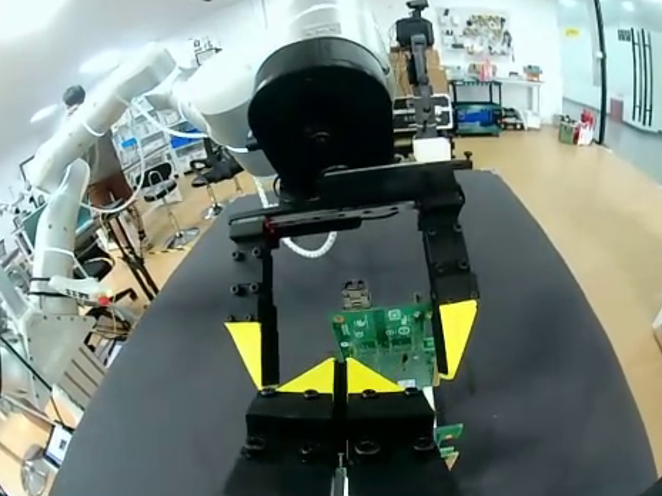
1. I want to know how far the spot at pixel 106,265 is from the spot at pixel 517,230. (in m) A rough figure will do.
2.2 metres
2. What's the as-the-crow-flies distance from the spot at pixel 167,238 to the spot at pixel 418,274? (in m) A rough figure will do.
2.8 metres
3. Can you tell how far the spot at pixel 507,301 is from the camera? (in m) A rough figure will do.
0.3 metres
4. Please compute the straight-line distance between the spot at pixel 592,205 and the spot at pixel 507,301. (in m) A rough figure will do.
2.2 metres
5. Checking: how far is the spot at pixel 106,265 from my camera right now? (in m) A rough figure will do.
1.6 metres
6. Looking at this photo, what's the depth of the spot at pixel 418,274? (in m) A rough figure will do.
0.4 metres
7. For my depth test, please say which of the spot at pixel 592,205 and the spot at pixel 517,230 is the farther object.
The spot at pixel 592,205
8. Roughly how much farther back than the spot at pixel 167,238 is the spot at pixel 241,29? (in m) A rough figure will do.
0.7 metres
